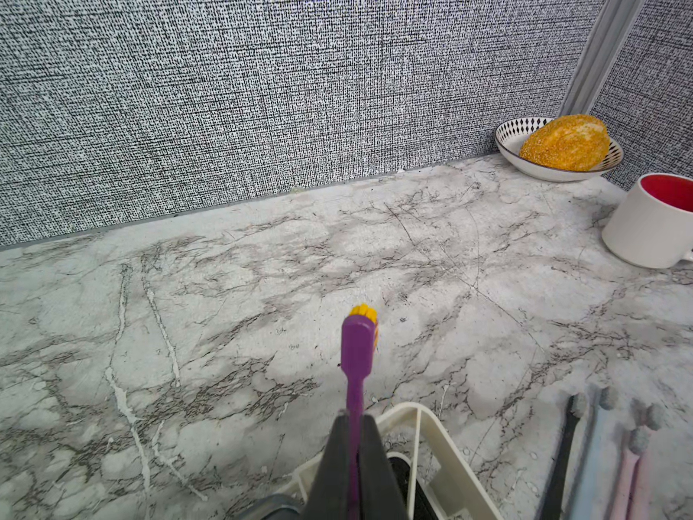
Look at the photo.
Q1. Compute the depth of pixel <37, 398> in camera coordinates. (Unit: metres) Leave out the unit.
A1. 0.270

Q2. Pick the nearer of pixel <170, 496> and pixel <677, 39>.
A2. pixel <170, 496>

Q3. So which is further, pixel <92, 467> or pixel <438, 72>?
A3. pixel <438, 72>

